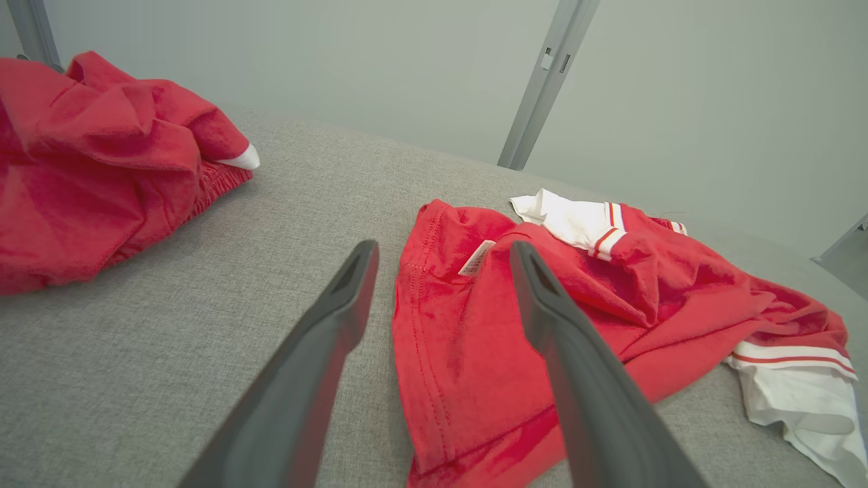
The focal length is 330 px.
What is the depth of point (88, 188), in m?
0.156
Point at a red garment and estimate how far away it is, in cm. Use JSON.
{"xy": [116, 139], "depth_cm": 14.3}
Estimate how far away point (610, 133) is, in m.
0.735
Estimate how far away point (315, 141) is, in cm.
36.5
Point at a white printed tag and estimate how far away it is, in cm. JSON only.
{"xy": [471, 266], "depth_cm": 20.2}
